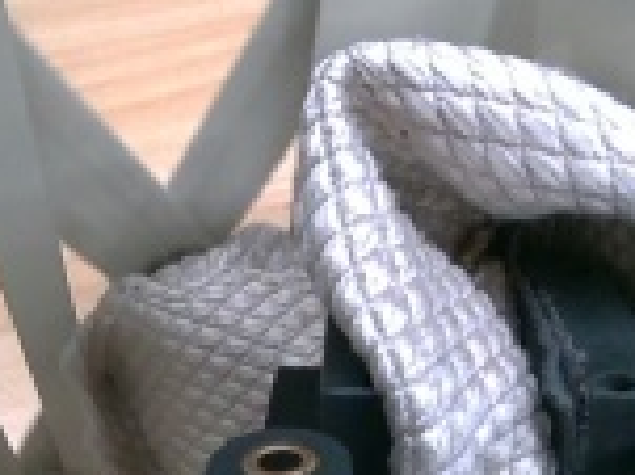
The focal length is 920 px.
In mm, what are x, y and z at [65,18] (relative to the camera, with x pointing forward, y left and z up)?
(282, 76, 66)

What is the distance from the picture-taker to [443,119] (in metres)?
0.09

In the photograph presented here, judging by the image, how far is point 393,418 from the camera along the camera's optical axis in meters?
0.08

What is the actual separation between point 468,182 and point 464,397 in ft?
0.07

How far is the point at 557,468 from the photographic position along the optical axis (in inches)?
3.18

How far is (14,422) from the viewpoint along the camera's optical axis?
0.20m

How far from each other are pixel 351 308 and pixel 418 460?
1.5 centimetres

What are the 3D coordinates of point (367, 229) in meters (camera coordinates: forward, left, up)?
(0.087, -0.005, 0.001)

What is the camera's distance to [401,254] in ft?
0.28

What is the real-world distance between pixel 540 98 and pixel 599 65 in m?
0.05

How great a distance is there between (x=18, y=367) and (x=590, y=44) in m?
0.15

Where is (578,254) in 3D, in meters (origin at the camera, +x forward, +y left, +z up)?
(0.097, -0.028, -0.002)

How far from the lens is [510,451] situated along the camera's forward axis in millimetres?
81

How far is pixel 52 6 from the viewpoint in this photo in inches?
11.22

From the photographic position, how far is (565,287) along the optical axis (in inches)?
3.58

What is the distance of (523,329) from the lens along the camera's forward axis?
9.3cm
